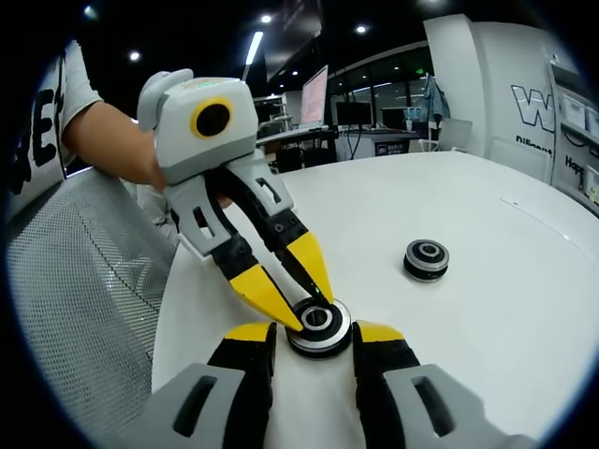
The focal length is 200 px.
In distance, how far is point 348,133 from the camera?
6.992ft

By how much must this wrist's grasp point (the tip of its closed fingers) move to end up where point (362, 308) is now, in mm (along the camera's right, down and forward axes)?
(37, -4, 9)

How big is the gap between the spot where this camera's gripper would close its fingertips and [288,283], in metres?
0.050

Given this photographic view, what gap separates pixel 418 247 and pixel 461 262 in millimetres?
57

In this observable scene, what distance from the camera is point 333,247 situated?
208 millimetres

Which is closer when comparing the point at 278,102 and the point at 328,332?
the point at 328,332

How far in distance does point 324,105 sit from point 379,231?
56.1 cm

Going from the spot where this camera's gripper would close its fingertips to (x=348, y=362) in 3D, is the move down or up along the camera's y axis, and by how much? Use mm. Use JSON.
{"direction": "down", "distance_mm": 18}

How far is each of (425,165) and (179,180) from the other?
23.94 inches

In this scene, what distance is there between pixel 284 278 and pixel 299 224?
68 mm

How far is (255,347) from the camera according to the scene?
0.257 feet

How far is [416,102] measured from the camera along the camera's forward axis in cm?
256.1

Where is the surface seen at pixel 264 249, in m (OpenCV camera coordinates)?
(-0.049, 0.022, 0.222)

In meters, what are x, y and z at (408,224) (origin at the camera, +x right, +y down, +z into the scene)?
(0.127, -0.008, 0.228)

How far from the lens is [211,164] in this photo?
0.125m

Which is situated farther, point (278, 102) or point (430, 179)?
point (278, 102)

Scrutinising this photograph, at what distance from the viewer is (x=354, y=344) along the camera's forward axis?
98mm

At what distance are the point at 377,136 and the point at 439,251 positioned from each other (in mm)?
2000

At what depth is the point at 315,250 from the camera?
0.125 meters

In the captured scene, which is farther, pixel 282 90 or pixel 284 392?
pixel 282 90

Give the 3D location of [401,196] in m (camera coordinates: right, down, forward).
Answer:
(0.157, -0.056, 0.305)

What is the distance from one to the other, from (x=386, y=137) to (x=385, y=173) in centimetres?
172.2

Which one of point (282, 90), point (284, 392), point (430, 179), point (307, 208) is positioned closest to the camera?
point (284, 392)

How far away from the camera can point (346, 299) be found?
14.4cm

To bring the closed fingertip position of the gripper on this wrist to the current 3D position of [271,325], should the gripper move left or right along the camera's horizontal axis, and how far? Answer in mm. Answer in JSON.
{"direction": "left", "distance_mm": 25}

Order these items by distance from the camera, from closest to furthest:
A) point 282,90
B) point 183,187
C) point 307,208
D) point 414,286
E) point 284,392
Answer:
1. point 284,392
2. point 183,187
3. point 414,286
4. point 307,208
5. point 282,90

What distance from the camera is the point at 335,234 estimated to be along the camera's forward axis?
0.231 metres
